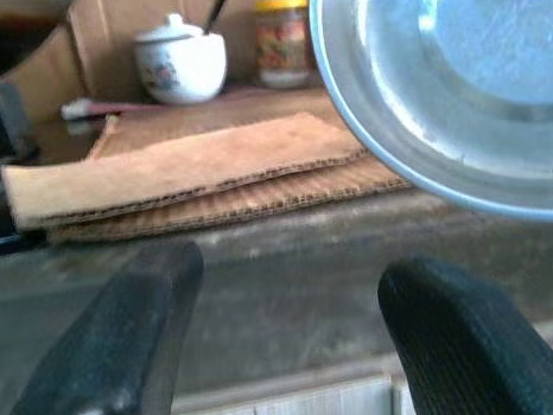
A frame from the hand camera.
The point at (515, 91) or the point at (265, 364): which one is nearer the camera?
the point at (515, 91)
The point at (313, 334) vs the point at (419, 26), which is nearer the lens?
the point at (419, 26)
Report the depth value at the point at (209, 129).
470 millimeters
